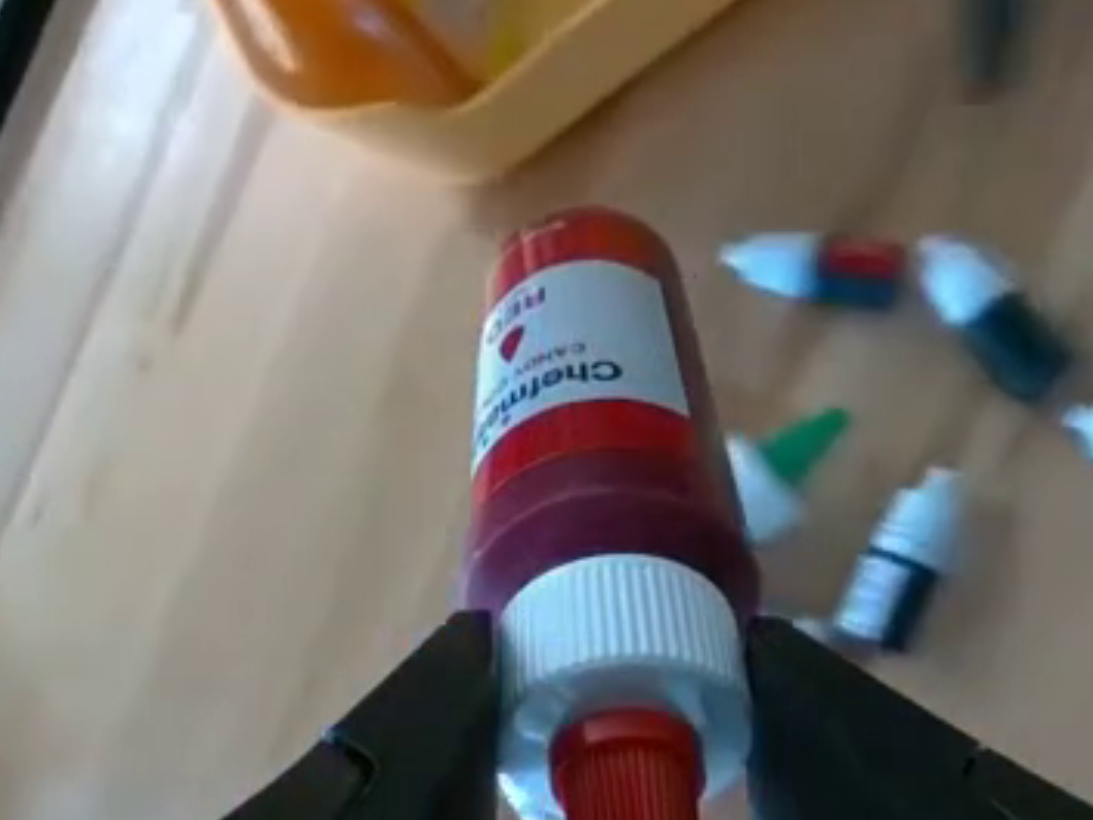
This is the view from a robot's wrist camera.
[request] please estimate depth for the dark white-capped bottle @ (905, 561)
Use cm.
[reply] 24.7 centimetres
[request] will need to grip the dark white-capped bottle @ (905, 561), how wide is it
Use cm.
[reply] 1.8 centimetres
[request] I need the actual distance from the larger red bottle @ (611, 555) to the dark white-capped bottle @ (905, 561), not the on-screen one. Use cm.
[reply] 16.6 centimetres
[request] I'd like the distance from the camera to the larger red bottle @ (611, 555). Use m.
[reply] 0.103 metres
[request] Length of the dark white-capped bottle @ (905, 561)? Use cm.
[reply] 4.9 centimetres
